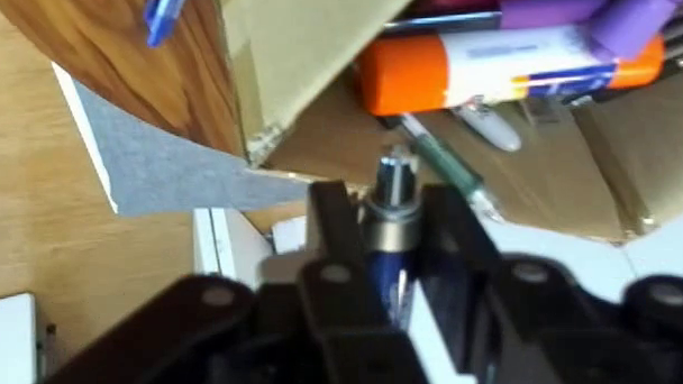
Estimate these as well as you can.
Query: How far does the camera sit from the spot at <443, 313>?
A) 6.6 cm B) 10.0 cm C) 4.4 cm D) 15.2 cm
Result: D) 15.2 cm
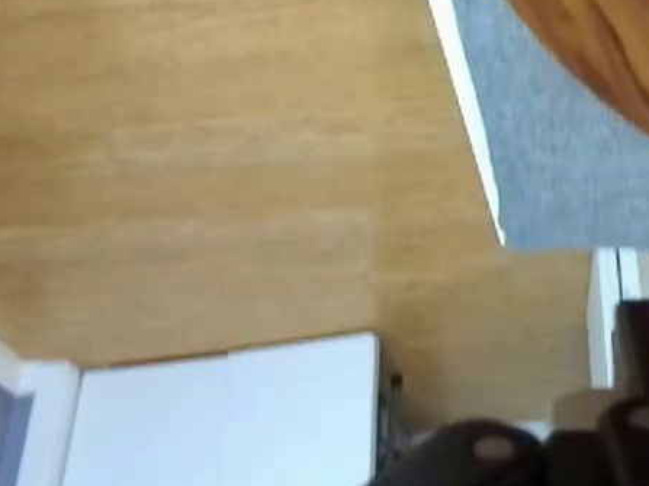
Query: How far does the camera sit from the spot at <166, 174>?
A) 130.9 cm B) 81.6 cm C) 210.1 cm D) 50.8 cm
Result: C) 210.1 cm
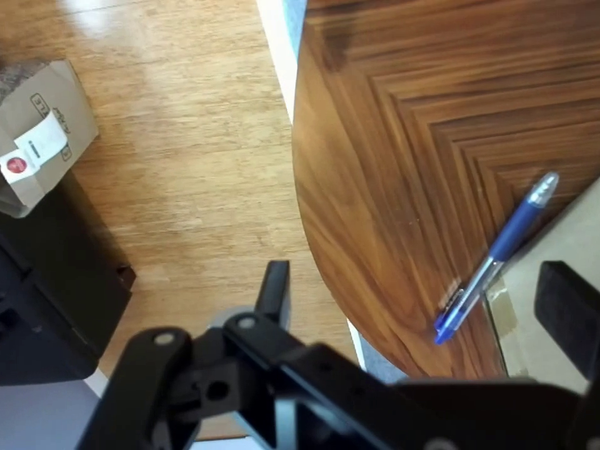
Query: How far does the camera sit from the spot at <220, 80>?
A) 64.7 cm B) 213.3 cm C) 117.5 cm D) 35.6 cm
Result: C) 117.5 cm
